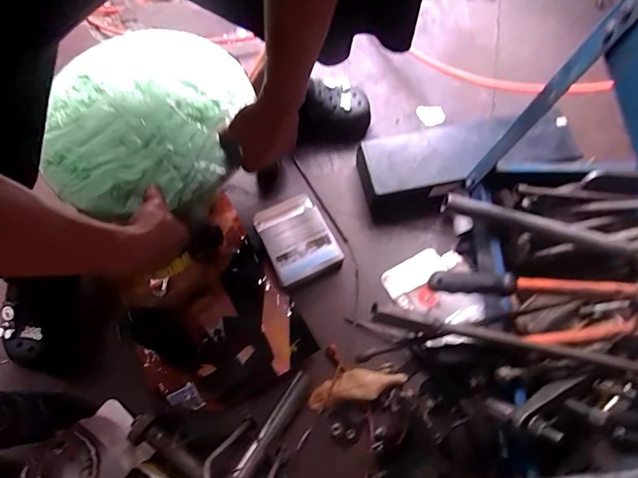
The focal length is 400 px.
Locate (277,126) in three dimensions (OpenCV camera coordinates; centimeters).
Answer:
(-4.6, -12.4, 44.5)

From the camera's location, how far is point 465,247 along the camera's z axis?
0.693 meters

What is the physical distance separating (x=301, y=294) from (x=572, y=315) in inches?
15.07

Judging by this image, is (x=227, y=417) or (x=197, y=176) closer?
(x=197, y=176)

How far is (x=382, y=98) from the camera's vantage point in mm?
814

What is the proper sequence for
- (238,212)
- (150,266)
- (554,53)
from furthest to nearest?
(554,53)
(238,212)
(150,266)

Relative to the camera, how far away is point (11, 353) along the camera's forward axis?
1.854 ft

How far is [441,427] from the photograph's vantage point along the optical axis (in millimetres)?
579

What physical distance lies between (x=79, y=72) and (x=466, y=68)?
26.52 inches

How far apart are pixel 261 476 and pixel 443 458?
0.811 ft

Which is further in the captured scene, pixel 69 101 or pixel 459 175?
pixel 459 175

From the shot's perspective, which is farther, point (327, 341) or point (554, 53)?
point (554, 53)

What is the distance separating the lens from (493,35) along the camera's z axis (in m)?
0.878

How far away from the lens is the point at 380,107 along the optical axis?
2.626ft

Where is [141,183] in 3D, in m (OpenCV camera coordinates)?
(-0.236, -0.074, 0.523)

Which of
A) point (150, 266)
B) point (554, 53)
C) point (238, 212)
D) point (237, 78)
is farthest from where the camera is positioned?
point (554, 53)

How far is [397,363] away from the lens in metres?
0.611

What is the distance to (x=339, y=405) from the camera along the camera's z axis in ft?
1.968

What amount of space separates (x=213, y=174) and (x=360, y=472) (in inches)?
17.99

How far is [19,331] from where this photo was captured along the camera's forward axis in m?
0.560

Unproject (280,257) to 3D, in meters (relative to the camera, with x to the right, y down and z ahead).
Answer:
(-0.063, 0.030, 0.639)

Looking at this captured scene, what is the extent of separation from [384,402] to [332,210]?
0.321m

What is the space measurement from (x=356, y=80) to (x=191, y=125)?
41.8 centimetres
